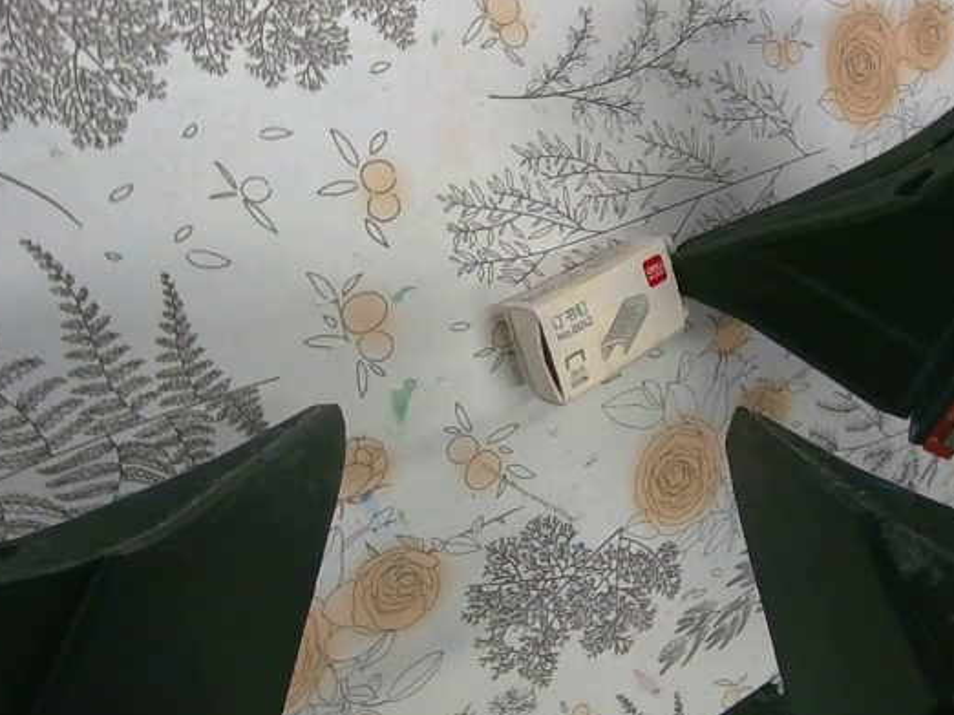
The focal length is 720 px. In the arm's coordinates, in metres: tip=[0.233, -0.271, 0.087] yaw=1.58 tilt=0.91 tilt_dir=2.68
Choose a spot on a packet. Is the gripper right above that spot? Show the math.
Packet: at (591, 320)
Where the gripper would land: (421, 382)
Error right in the picture ≈ 0.043 m
Error up in the picture ≈ 0.019 m
Picture right, in the arm's axes = (cos(yaw), sin(yaw)) = (cos(1.58), sin(1.58)) = (-0.009, 1.000)
Picture up, in the arm's axes = (-sin(yaw), cos(yaw)) = (-1.000, -0.009)
Move = error right · picture right + error up · picture up = 0.043 · (-0.009, 1.000) + 0.019 · (-1.000, -0.009) = (-0.019, 0.043) m
Target = tip + move = (0.233, -0.271) + (-0.019, 0.043) = (0.214, -0.228) m
Length of the move = √((-0.019)² + 0.043²) = 0.047 m
Lined up (within 0.02 m)? 0.047 ≥ 0.02, so no
